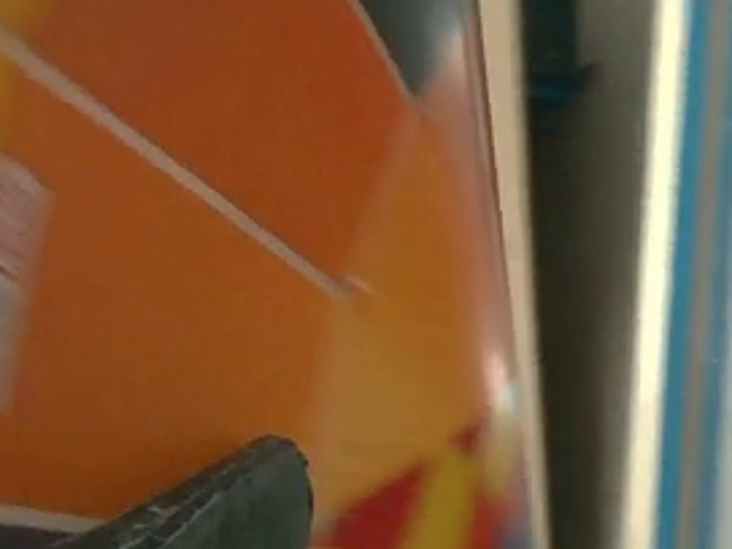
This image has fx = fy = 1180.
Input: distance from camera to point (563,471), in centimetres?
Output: 44.8 centimetres
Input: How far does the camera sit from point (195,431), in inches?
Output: 6.1 inches
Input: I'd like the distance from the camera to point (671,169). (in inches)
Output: 14.5 inches
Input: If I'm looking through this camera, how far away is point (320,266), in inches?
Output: 6.6 inches
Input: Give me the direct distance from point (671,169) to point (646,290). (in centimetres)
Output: 4.2 centimetres
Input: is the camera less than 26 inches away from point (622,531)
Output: Yes
